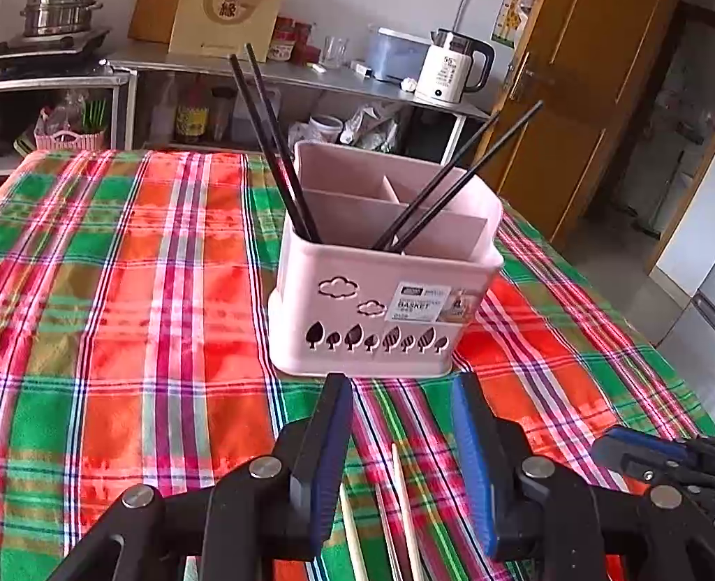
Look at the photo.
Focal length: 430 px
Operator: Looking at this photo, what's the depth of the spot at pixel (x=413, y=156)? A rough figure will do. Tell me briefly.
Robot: In this image, the depth of the spot at pixel (x=413, y=156) is roughly 163 cm.
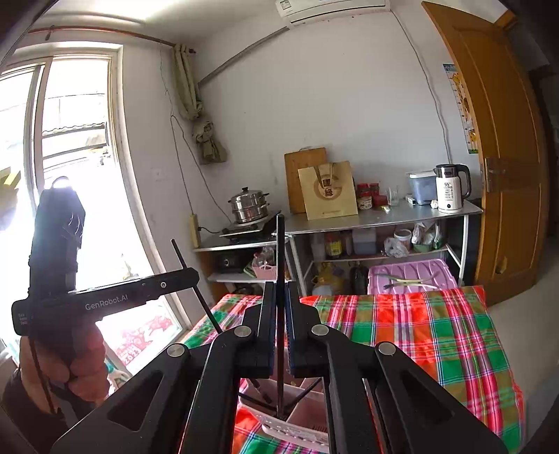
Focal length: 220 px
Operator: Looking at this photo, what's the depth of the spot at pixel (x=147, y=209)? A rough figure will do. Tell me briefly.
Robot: In this image, the depth of the spot at pixel (x=147, y=209) is roughly 118 cm.
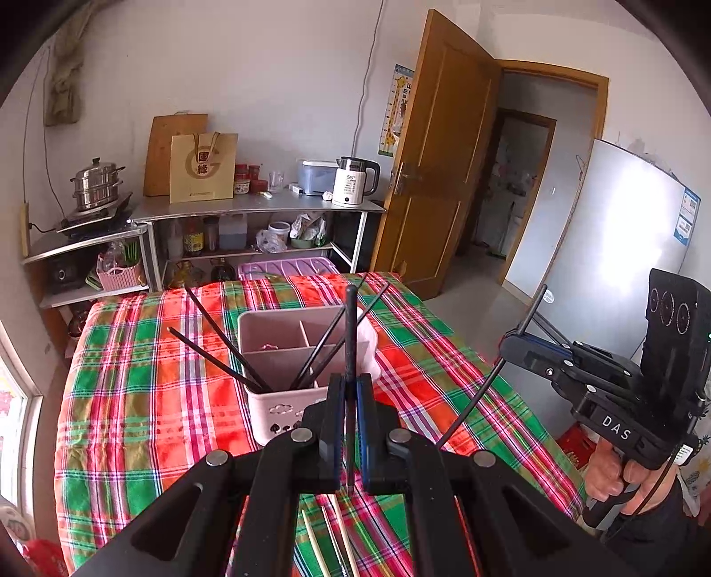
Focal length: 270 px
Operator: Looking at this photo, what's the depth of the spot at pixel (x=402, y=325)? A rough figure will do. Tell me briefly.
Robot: In this image, the depth of the spot at pixel (x=402, y=325) is roughly 57 cm.
